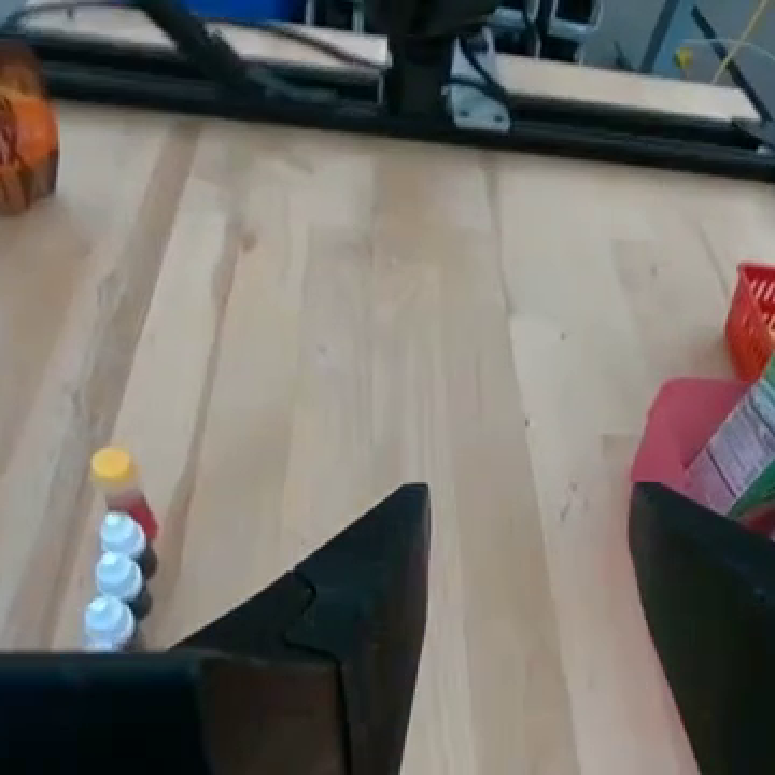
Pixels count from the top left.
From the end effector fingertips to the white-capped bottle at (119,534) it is 9.9 inches.
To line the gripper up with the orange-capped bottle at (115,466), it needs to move 6.2 inches to the left.
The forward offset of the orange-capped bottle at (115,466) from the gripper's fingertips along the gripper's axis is 6.7 inches.
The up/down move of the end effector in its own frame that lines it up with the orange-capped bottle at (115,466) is 3.1 inches down.
